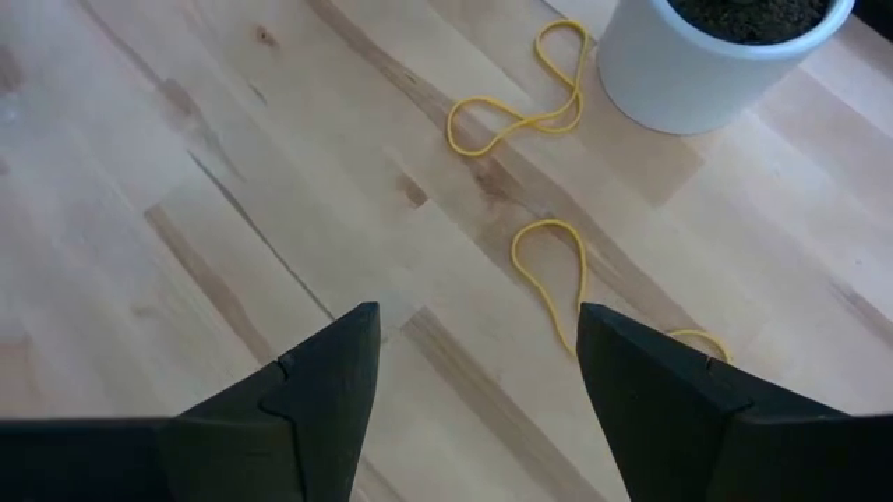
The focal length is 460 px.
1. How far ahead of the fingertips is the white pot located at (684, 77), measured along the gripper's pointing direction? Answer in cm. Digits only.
14.1
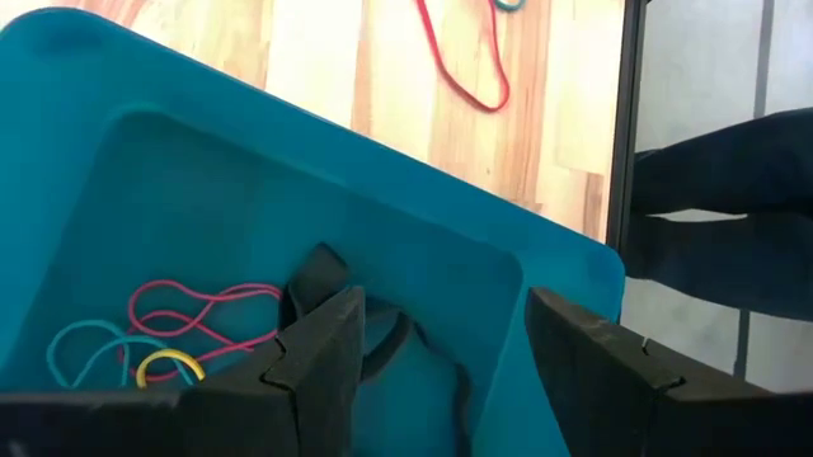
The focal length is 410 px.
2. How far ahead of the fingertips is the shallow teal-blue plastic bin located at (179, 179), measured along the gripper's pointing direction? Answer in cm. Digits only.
8.7
